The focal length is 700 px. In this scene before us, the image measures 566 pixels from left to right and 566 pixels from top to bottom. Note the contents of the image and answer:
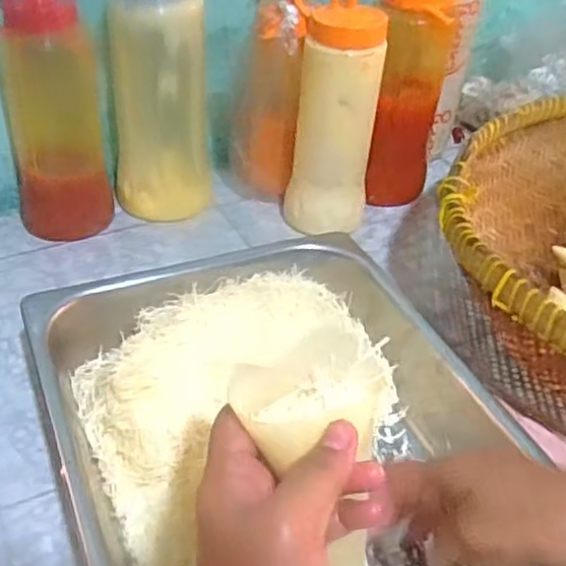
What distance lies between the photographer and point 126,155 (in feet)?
2.12

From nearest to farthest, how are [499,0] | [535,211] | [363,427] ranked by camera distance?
[363,427]
[535,211]
[499,0]

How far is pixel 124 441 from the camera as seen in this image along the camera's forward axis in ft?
1.37

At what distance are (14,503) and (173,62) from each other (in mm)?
372

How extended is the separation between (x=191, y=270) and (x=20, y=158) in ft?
0.69

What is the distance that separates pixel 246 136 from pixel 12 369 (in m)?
0.31

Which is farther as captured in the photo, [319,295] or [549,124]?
[549,124]

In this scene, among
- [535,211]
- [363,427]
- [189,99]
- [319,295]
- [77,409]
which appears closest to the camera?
[363,427]

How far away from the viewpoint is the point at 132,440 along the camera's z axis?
1.364 feet

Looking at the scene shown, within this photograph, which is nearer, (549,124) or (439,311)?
(439,311)

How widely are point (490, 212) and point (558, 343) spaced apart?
0.731 ft

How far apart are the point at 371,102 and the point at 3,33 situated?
30.5cm

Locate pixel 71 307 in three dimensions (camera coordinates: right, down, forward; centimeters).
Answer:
(-14.7, 1.7, 47.2)

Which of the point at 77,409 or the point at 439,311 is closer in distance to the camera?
the point at 77,409

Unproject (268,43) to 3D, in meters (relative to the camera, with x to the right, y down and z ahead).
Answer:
(-0.014, -0.208, 0.619)

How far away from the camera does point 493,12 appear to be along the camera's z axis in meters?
0.84

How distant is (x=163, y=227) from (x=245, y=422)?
0.40 meters

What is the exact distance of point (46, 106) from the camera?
23.01 inches

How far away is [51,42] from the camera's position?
0.56 metres

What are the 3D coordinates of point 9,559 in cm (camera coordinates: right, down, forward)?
(-16.3, 16.5, 39.3)

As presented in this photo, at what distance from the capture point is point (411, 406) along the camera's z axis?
0.48 meters

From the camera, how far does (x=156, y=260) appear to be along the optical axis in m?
0.61

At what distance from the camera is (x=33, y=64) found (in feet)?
1.84
